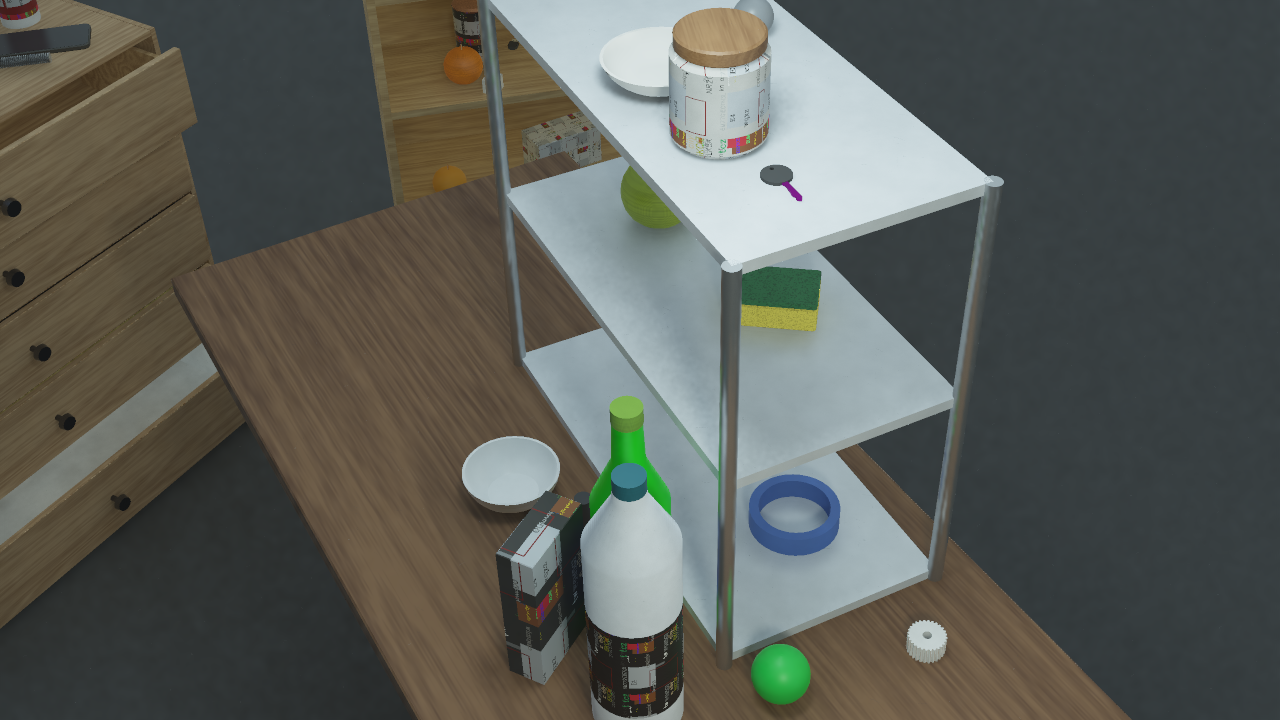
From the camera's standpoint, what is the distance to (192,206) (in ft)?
8.345

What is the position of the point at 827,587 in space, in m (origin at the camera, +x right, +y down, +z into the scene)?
(0.191, 0.232, 1.571)

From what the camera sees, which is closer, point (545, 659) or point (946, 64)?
point (545, 659)

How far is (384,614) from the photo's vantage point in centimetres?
157.2

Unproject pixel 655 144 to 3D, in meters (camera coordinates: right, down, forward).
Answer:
(0.013, -0.186, 1.333)

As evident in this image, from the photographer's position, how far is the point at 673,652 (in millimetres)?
1383

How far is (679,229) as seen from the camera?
1.644 meters

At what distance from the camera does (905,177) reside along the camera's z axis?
4.217ft

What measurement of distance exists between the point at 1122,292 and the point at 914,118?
69.19 inches

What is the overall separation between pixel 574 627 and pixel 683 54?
1.931 feet

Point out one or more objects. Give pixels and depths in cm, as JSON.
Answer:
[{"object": "gear", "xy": [926, 641], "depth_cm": 150.5}, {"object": "bottle", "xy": [633, 603], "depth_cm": 131.4}]

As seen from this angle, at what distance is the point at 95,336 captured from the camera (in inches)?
96.57

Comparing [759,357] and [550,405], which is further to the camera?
[550,405]

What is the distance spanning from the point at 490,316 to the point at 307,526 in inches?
15.28

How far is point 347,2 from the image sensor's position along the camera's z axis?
395.4 cm

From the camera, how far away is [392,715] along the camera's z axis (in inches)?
88.73

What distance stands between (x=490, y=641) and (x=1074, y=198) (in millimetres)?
2071

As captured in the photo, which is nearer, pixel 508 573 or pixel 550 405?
pixel 508 573
